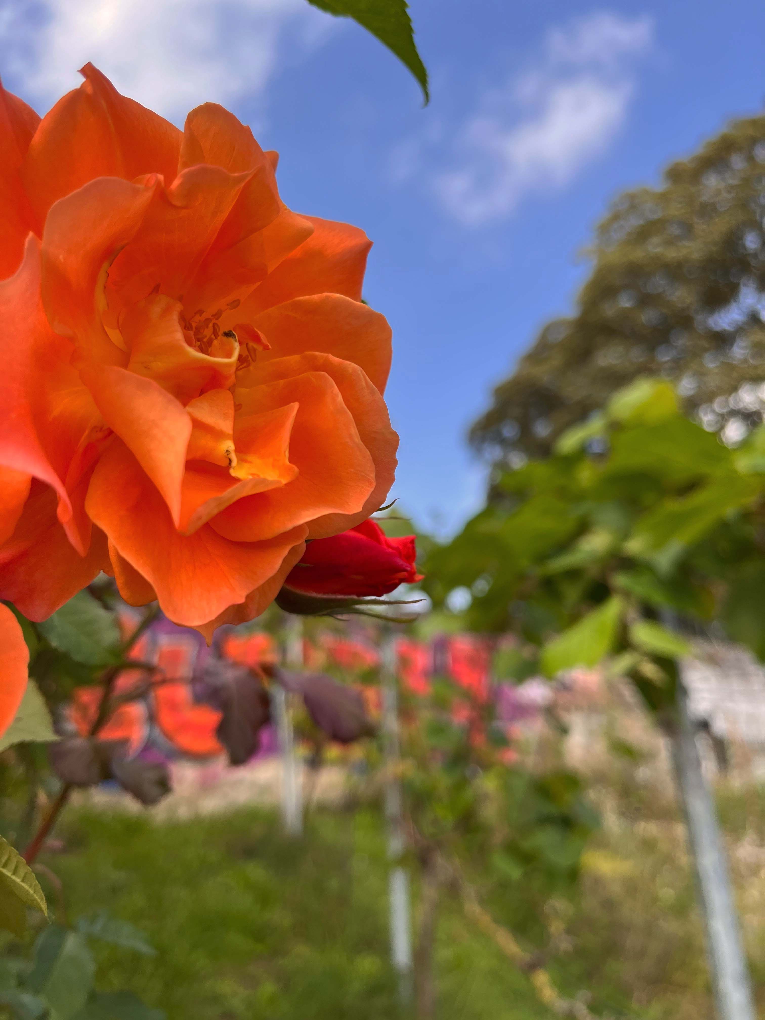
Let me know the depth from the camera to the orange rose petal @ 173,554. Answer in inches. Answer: About 8.1 in
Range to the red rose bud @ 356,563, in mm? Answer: About 226 mm
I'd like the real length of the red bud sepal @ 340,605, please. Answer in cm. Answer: About 3.5 cm
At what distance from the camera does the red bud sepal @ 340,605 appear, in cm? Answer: About 22.4 cm
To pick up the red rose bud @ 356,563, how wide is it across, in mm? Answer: About 17 mm
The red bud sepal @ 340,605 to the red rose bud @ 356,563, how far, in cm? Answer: About 1.1 cm
